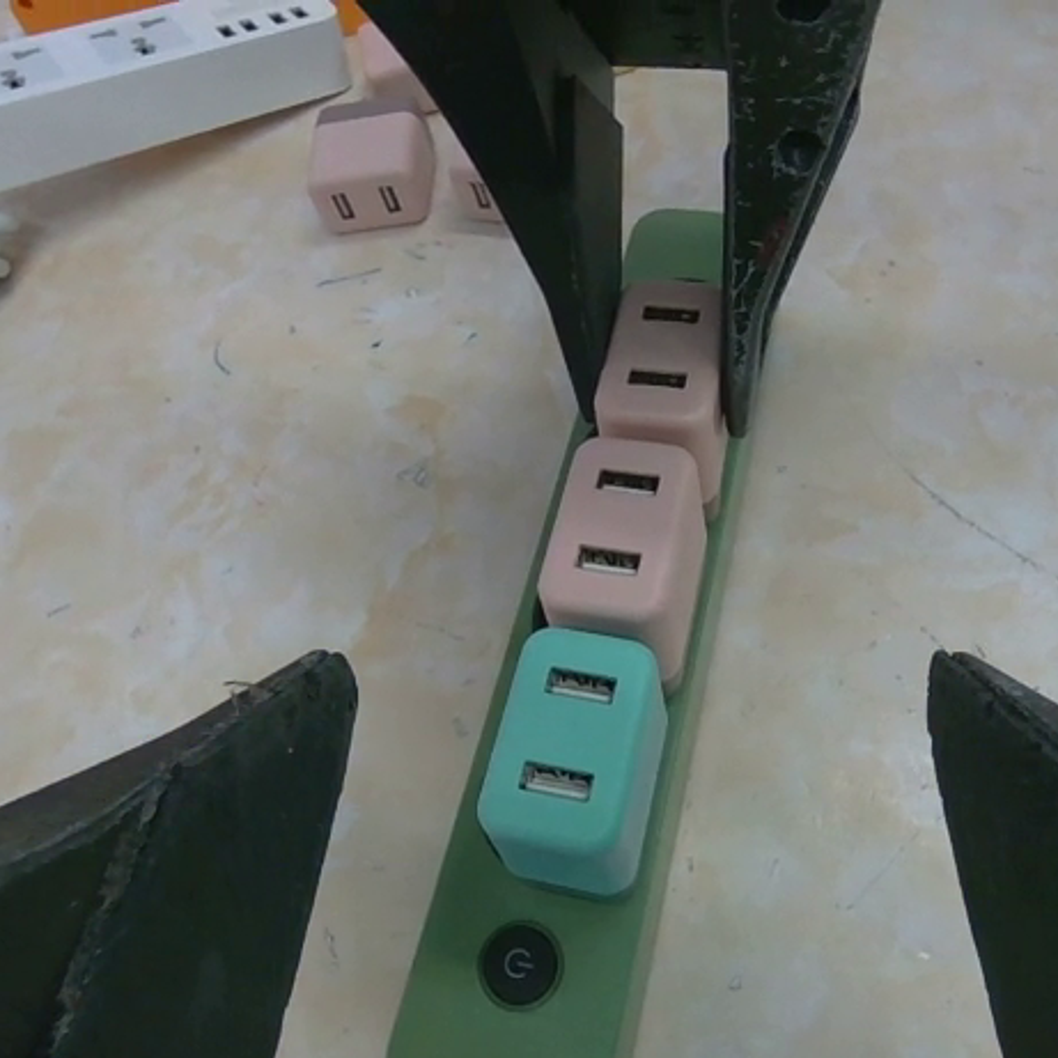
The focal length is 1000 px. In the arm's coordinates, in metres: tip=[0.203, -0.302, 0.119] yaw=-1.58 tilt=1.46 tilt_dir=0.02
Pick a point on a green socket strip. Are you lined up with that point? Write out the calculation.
Green socket strip: at (480, 1049)
Going straight down, the gripper lands at: (718, 876)
Error right in the image ≈ -0.046 m
Error up in the image ≈ -0.040 m
Image right, in the arm's axes = (cos(yaw), sin(yaw)) = (cos(-1.58), sin(-1.58)) = (-0.009, -1.000)
Image up, in the arm's axes = (-sin(yaw), cos(yaw)) = (1.000, -0.009)
Move = error right · image right + error up · image up = -0.046 · (-0.009, -1.000) + (-0.040) · (1.000, -0.009) = (-0.040, 0.046) m
Target = tip + move = (0.203, -0.302) + (-0.040, 0.046) = (0.163, -0.256) m
Length of the move = √((-0.040)² + 0.046²) = 0.061 m
Lined up (within 0.02 m)? 0.061 ≥ 0.02, so no
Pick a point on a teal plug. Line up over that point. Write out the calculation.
Teal plug: at (581, 728)
Going straight down, the gripper lands at: (718, 876)
Error right in the image ≈ -0.015 m
Error up in the image ≈ 0.004 m
Image right, in the arm's axes = (cos(yaw), sin(yaw)) = (cos(-1.58), sin(-1.58)) = (-0.009, -1.000)
Image up, in the arm's axes = (-sin(yaw), cos(yaw)) = (1.000, -0.009)
Move = error right · image right + error up · image up = -0.015 · (-0.009, -1.000) + 0.004 · (1.000, -0.009) = (0.004, 0.015) m
Target = tip + move = (0.203, -0.302) + (0.004, 0.015) = (0.207, -0.287) m
Length of the move = √(0.004² + 0.015²) = 0.016 m
Lined up already (within 0.02 m)? 0.016 < 0.02, so yes
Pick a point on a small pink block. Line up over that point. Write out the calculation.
Small pink block: at (623, 563)
Going straight down, the gripper lands at: (718, 876)
Error right in the image ≈ -0.008 m
Error up in the image ≈ 0.039 m
Image right, in the arm's axes = (cos(yaw), sin(yaw)) = (cos(-1.58), sin(-1.58)) = (-0.009, -1.000)
Image up, in the arm's axes = (-sin(yaw), cos(yaw)) = (1.000, -0.009)
Move = error right · image right + error up · image up = -0.008 · (-0.009, -1.000) + 0.039 · (1.000, -0.009) = (0.039, 0.008) m
Target = tip + move = (0.203, -0.302) + (0.039, 0.008) = (0.242, -0.294) m
Length of the move = √(0.039² + 0.008²) = 0.040 m
Lined up already (within 0.02 m)? 0.040 ≥ 0.02, so no
